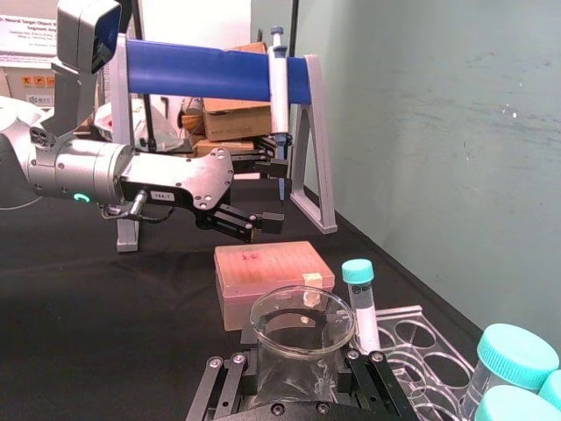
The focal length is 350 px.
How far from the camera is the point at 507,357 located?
0.567ft

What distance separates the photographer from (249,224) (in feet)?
0.931

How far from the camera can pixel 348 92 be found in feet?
4.159

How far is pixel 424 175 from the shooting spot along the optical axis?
3.073 ft

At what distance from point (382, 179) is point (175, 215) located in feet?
2.441

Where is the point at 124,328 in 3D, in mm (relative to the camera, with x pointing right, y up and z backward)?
(-152, -116, -339)

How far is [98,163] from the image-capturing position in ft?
0.966

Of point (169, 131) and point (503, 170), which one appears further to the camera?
point (169, 131)

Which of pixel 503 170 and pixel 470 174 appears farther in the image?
pixel 470 174

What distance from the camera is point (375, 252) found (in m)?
0.530

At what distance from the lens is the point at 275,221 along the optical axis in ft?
0.945

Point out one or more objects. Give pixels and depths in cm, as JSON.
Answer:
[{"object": "blue bar", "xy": [202, 72], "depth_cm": 46.6}]

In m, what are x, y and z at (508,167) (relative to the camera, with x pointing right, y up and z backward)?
(0.475, 0.092, -0.707)

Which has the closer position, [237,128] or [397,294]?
[397,294]

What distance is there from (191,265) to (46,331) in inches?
6.70

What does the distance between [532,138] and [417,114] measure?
0.327m

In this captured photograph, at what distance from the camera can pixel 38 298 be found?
0.371 m

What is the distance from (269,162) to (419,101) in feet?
2.464
